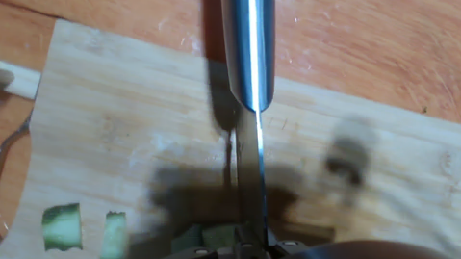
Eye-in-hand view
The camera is 12.2 in above the table.
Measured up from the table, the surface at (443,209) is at 0.6 in.
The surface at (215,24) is 0.0 in above the table.
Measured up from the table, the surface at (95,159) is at 0.7 in.
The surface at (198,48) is 0.0 in above the table.
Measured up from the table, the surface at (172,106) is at 0.7 in.
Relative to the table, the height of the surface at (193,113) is 0.7 in.
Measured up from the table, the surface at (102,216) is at 0.7 in.
